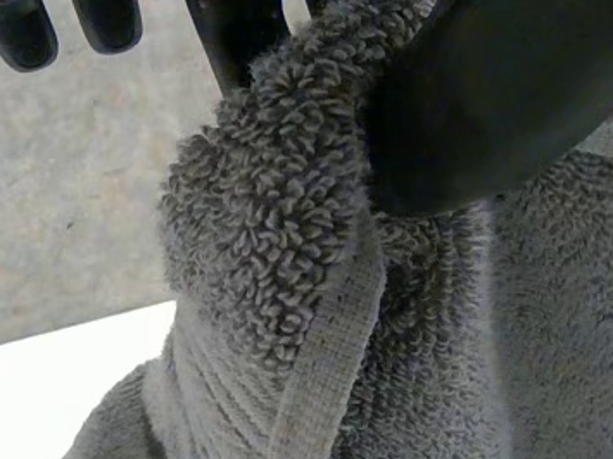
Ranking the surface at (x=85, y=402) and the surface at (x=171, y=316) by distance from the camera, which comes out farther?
The surface at (x=171, y=316).
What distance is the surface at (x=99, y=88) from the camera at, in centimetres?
65.8 centimetres.
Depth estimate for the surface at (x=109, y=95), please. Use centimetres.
66.2 centimetres.
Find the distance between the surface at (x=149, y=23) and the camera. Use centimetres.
66.4 centimetres.
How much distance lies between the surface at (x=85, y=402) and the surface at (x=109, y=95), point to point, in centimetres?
30.1 centimetres.
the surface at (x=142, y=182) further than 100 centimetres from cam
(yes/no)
No.
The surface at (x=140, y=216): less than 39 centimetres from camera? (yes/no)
No.
